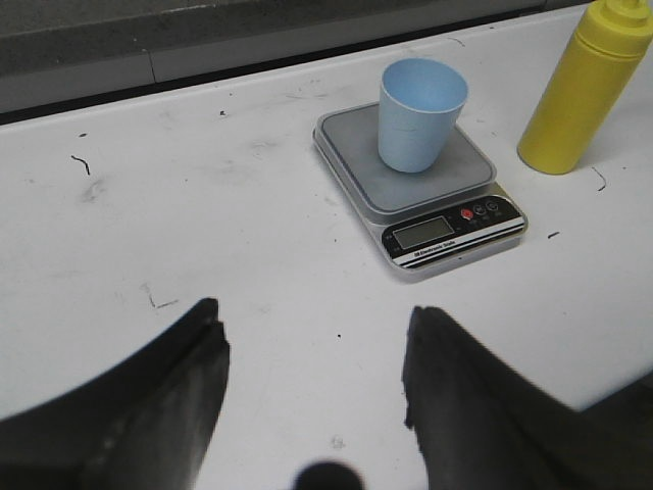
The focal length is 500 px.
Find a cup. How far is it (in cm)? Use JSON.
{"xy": [422, 97], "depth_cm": 46.3}
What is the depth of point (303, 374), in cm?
38.4
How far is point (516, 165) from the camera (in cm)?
55.3
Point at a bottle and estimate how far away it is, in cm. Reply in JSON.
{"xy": [613, 35], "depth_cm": 42.3}
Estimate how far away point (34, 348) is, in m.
0.38
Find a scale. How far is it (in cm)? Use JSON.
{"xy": [445, 216], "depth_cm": 46.6}
